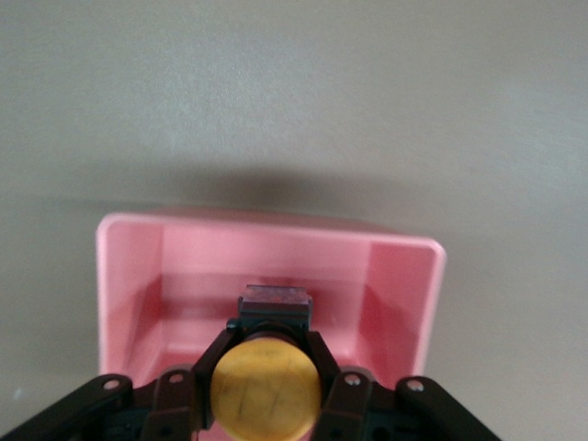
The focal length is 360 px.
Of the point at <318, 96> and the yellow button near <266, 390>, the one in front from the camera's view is the yellow button near <266, 390>.
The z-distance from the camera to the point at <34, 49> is one hundred eighty-four millimetres.
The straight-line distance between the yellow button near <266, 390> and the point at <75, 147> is one hundred sixty-nine millimetres.
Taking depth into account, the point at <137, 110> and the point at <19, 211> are eighty-eight millimetres apart.
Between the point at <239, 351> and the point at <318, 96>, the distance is one hundred forty-nine millimetres.
